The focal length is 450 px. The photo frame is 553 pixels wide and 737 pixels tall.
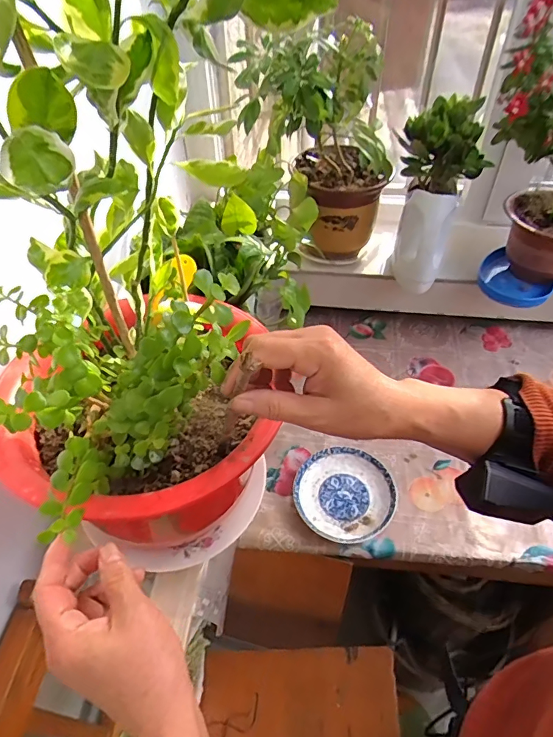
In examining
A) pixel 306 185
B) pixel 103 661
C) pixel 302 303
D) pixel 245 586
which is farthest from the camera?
pixel 245 586

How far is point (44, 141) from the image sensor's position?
0.209 metres

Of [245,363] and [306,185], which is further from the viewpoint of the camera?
[306,185]

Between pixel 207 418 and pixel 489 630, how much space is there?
801 millimetres

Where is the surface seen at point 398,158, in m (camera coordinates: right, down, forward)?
(0.202, -0.347, 0.750)

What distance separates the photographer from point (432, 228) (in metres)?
0.790

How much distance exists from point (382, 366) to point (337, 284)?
0.637 feet

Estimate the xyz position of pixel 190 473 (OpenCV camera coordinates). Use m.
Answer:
(-0.077, 0.094, 0.406)

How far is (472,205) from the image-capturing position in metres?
1.011

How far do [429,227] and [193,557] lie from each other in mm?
643

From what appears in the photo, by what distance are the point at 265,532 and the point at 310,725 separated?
34.9 centimetres

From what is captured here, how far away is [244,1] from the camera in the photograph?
233 mm

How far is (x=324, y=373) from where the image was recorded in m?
0.294

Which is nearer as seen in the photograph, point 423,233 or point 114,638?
point 114,638

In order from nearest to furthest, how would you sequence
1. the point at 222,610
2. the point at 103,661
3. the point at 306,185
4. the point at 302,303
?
the point at 103,661
the point at 222,610
the point at 302,303
the point at 306,185

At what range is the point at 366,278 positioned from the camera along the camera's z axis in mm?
913

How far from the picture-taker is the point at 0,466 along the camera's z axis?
0.373m

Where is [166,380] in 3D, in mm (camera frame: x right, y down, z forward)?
(-76, 8, 316)

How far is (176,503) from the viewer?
1.156 feet

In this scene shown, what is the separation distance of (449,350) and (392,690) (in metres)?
0.624

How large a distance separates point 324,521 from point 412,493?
148 mm

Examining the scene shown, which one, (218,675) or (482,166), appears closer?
(482,166)

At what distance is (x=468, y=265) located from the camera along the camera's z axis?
938mm
